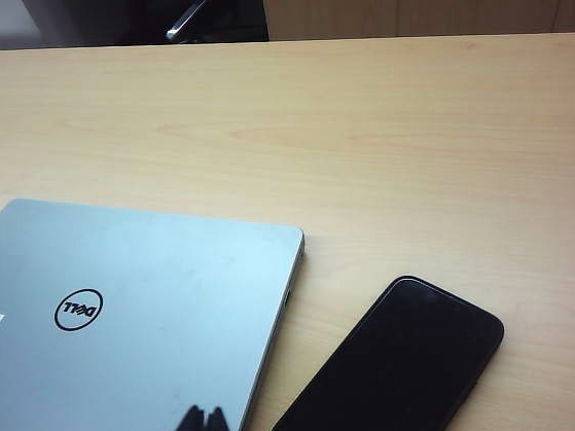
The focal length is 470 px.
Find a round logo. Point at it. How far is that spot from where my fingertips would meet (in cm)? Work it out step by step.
Where the fingertips would meet: pixel (207, 427), depth: about 9.6 cm
Round logo: pixel (79, 308), depth: about 38.1 cm
Forward = object depth - fingertip depth = 38.1 - 9.6 = 28.5 cm
Right of the fingertips: about -13.1 cm
Down from the fingertips: about 1.4 cm
Straight-line distance = sqrt(forward^2 + right^2 + down^2) = sqrt(28.5^2 + (-13.1)^2 + 1.4^2) = 31.4 cm
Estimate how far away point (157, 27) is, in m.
1.998
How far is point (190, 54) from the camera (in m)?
0.712
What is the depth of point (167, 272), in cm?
38.9
